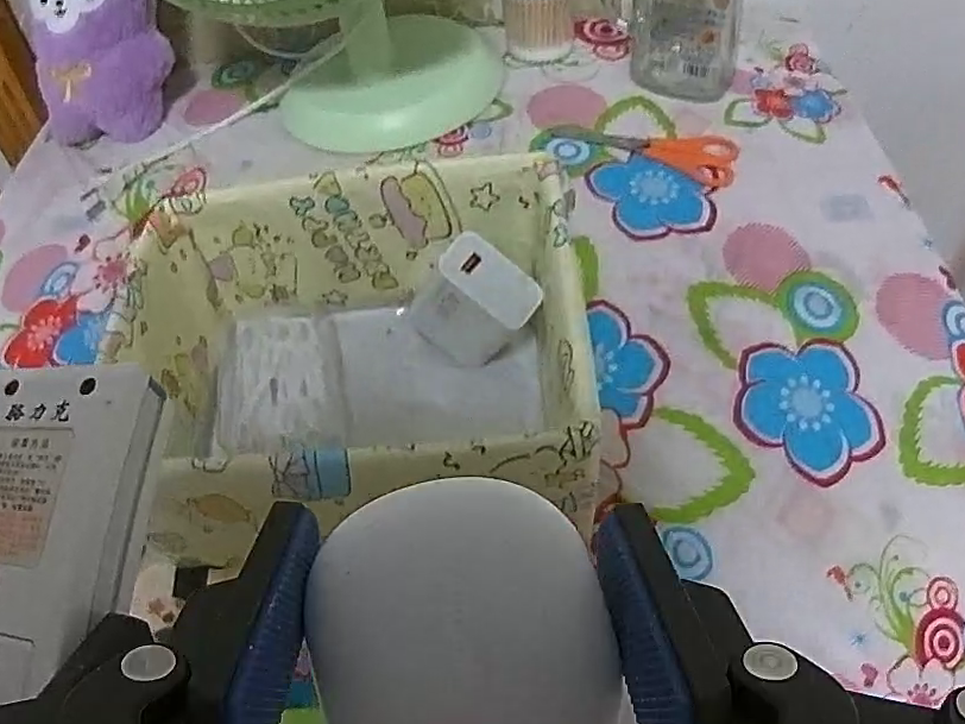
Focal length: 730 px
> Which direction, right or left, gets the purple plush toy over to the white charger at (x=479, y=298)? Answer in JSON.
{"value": "right"}
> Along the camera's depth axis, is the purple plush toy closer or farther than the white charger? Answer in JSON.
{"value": "farther"}
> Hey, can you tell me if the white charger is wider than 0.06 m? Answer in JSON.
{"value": false}
